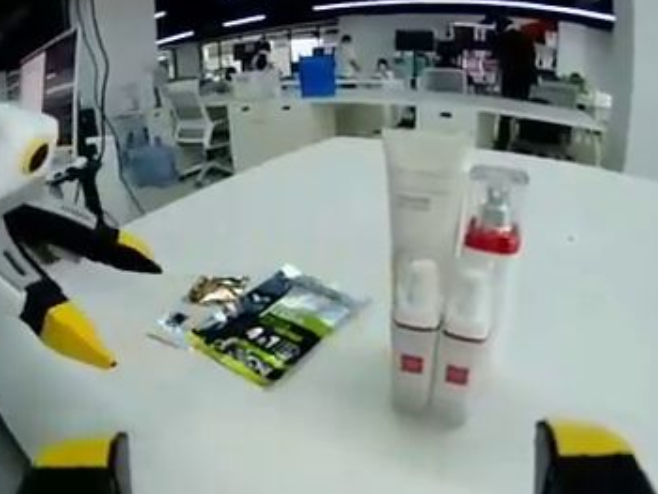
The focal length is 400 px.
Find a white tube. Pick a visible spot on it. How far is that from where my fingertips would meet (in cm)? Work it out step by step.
Where the fingertips would meet: at (364, 417), depth: about 12.8 cm
White tube: at (423, 160), depth: about 24.4 cm
Ahead = object depth - fingertip depth = 24.4 - 12.8 = 11.6 cm
Right of the fingertips: about 4.8 cm
Down from the fingertips: about -11.7 cm
Total distance = sqrt(ahead^2 + right^2 + down^2) = sqrt(11.6^2 + 4.8^2 + (-11.7)^2) = 17.2 cm
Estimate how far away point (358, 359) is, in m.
0.328
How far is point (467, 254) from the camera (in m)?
0.245
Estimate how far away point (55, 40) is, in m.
0.522
